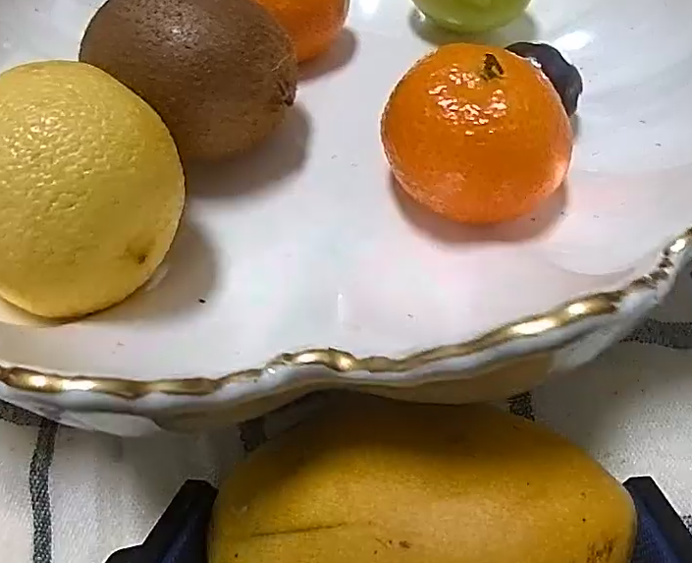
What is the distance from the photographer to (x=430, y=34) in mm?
212

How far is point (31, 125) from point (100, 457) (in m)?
0.07

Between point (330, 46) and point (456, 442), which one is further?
point (330, 46)

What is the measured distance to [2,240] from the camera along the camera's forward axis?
10.4cm

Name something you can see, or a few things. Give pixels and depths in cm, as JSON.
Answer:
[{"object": "lemon", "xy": [64, 187], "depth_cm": 10.5}, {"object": "mango", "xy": [423, 545], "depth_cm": 8.4}, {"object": "mandarin", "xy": [476, 131], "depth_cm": 13.2}]

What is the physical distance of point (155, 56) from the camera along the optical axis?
0.443 feet

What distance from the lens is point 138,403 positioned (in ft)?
0.22

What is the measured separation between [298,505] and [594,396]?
0.08 metres

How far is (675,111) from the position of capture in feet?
0.52

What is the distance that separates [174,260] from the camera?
153mm

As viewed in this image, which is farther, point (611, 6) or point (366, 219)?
point (611, 6)

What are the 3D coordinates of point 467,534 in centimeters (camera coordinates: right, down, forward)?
(1.8, 3.8, 8.4)

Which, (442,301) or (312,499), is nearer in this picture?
(312,499)

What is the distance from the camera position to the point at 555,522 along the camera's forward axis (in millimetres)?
84

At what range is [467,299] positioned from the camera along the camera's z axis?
0.454 feet

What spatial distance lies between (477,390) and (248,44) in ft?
0.35

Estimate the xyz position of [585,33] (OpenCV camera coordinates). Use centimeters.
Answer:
(8.6, -9.4, 19.9)
